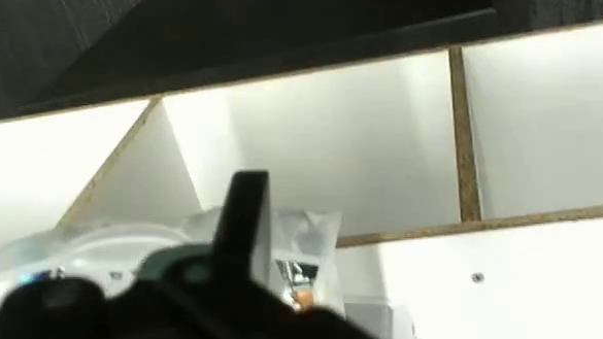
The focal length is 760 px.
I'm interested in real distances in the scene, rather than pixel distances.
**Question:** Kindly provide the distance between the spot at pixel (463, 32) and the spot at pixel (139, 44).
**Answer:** ~41.8 centimetres

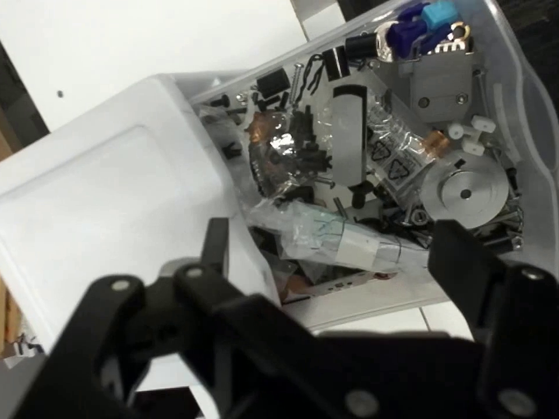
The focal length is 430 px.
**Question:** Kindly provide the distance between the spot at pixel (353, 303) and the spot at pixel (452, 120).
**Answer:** ~13.8 centimetres

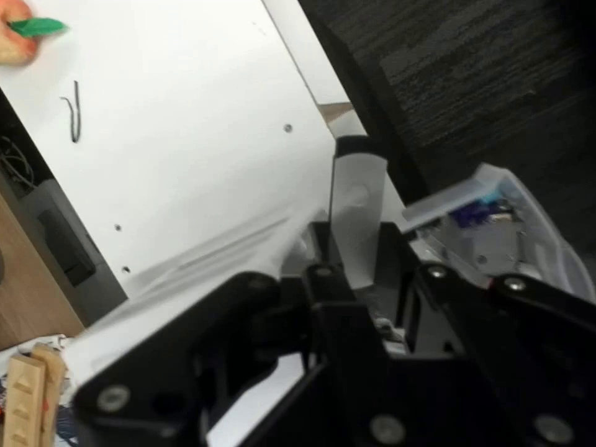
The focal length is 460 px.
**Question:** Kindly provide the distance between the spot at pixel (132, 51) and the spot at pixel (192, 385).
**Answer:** ~46.3 centimetres

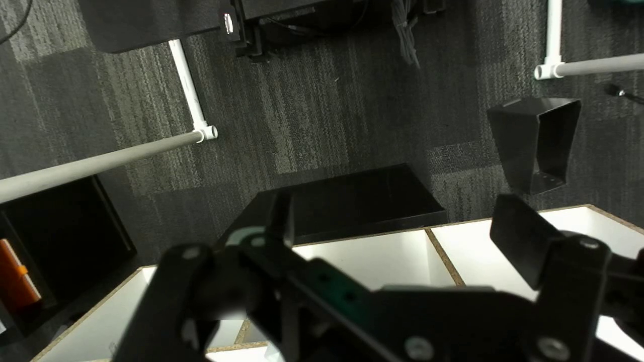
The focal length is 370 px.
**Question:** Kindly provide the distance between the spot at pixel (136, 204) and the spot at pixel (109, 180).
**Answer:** ~12.3 centimetres

